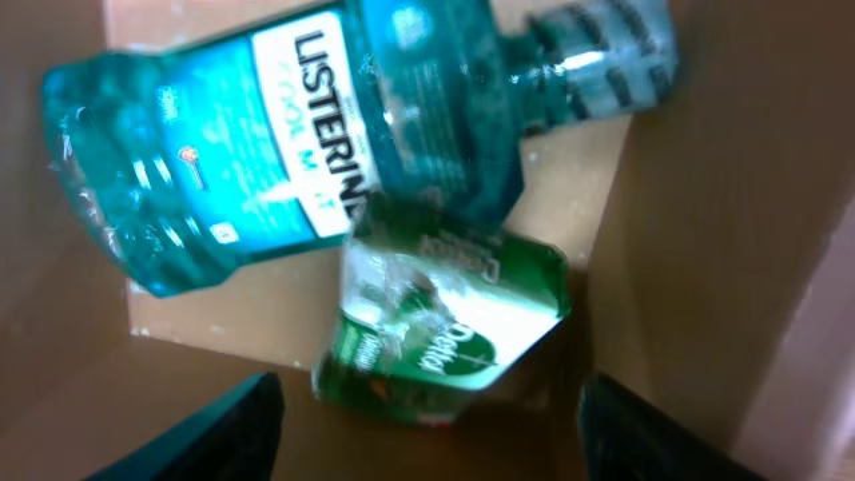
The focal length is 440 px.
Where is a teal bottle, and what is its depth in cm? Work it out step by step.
Position in the image: (227, 140)
Edges: (66, 189), (674, 56)
Span in pixels = sqrt((674 - 66)^2 + (189 - 56)^2) = 622 px
Actual span ≈ 16.9 cm
Depth = focal length * actual span / span in pixels = 440 * 16.9 / 622 = 12.0 cm
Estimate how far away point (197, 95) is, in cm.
11.5
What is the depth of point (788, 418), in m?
0.06
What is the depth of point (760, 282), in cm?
7.2
